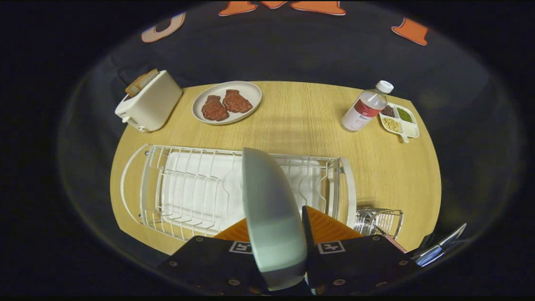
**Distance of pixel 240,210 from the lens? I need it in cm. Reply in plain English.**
25.2 cm or so.

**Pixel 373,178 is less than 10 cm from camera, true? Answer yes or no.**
no

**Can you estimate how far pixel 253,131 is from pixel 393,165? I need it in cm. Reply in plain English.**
About 37.8 cm.

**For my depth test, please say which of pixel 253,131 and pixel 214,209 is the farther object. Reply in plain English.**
Pixel 253,131 lies farther out.

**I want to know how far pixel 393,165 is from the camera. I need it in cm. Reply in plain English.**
Roughly 25.6 cm from the viewpoint.

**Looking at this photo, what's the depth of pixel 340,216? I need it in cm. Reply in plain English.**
I'd say 23.9 cm.

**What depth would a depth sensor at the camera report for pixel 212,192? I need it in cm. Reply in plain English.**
Close to 26.8 cm.

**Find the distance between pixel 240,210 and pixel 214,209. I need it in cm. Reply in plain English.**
5.6 cm or so.

